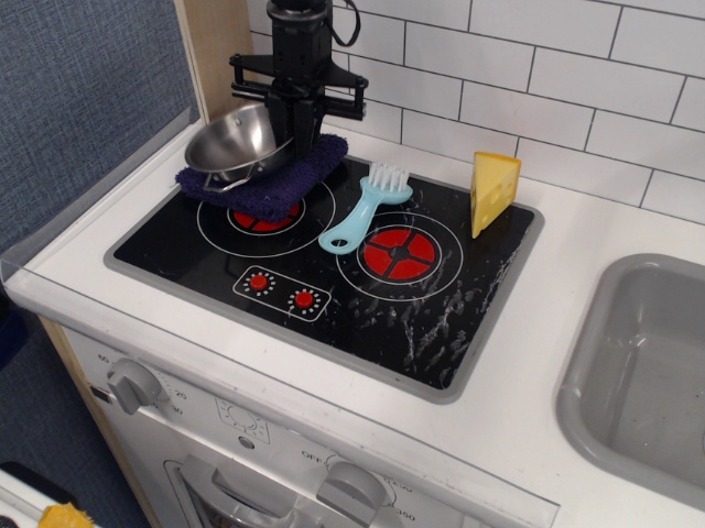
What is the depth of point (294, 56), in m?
0.45
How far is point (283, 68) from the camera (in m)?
0.46
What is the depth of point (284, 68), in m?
0.46
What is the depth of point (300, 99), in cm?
47.8
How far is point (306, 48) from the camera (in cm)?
44.5
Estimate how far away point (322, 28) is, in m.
0.46
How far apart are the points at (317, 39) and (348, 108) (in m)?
0.05
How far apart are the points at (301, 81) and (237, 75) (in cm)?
5.4
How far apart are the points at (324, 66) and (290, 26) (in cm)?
4.4
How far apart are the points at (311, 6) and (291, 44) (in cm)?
3.0
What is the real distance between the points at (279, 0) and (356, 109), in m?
0.09
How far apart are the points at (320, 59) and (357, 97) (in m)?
0.04
